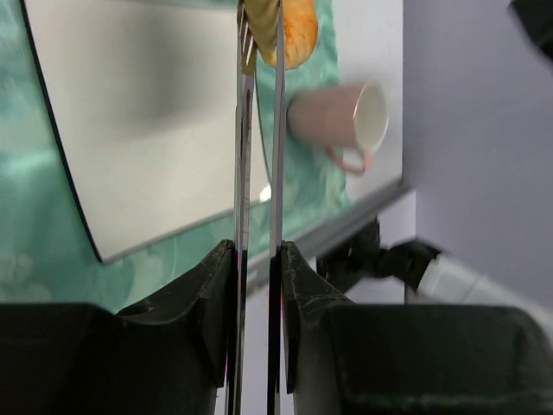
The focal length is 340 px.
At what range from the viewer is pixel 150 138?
31.4cm

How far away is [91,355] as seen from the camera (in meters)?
0.039

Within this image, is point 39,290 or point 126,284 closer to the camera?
point 39,290

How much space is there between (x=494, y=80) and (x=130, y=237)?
69.4cm

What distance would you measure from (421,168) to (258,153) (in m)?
0.514

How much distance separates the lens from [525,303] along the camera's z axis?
44.9 centimetres

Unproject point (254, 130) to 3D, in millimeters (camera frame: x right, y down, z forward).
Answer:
(-18, -95, 400)

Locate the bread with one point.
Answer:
(292, 30)

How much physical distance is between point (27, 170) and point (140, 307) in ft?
0.794

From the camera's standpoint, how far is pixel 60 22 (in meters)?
0.243

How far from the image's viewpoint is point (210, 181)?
1.211 feet

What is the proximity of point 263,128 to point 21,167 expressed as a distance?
259 millimetres

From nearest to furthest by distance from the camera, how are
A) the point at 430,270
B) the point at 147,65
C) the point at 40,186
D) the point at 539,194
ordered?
1. the point at 40,186
2. the point at 147,65
3. the point at 430,270
4. the point at 539,194

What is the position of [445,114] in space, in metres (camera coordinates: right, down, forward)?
(0.363, -0.199, 0.696)

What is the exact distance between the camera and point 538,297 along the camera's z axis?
0.746m

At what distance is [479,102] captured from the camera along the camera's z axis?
65.7cm

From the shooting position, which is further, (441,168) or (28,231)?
(441,168)

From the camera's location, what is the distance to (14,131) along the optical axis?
0.246 metres
